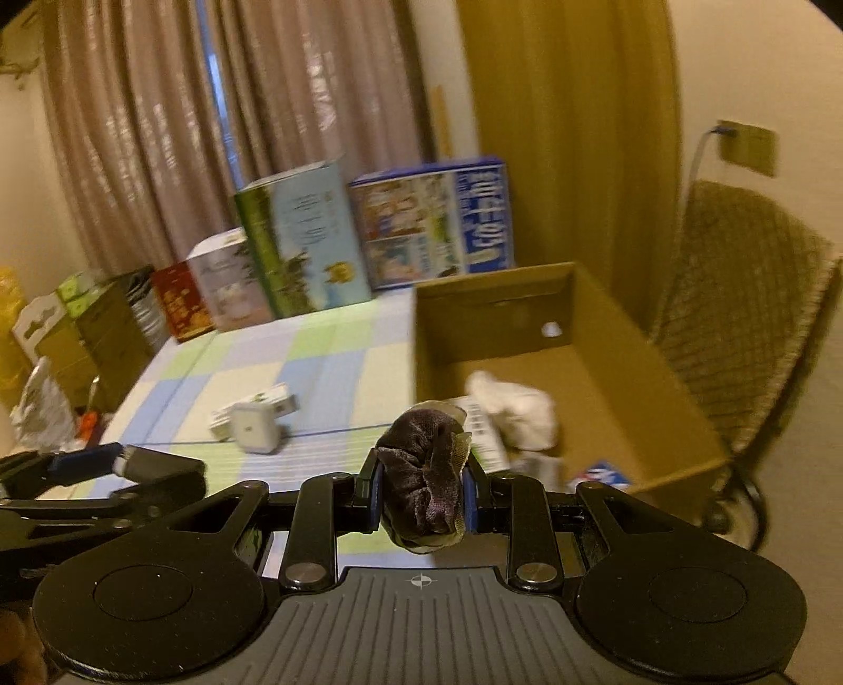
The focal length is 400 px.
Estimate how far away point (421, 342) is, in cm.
44.3
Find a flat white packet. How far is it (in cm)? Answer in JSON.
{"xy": [482, 430], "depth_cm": 40.2}
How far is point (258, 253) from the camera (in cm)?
67.1
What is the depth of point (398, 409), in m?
0.504
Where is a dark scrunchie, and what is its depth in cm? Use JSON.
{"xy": [424, 474], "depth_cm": 12.2}
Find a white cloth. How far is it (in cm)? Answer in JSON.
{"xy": [513, 408], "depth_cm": 37.9}
